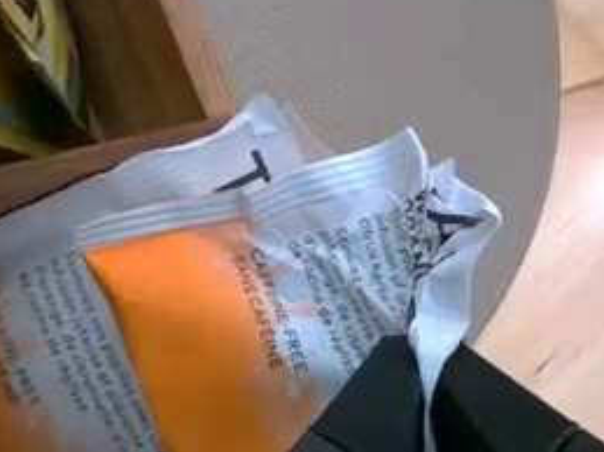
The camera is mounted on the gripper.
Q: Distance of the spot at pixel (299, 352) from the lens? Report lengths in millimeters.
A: The camera is 108mm from the spot at pixel (299, 352).
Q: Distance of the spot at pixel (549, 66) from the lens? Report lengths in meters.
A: The spot at pixel (549, 66) sits about 0.297m away.
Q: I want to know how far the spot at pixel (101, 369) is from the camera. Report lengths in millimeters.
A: It's about 111mm away.
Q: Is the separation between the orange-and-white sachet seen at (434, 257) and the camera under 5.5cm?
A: no
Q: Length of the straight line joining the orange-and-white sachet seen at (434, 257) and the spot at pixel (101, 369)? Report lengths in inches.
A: Straight line: 2.0in.
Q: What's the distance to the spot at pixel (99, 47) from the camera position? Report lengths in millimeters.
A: 148mm or so.
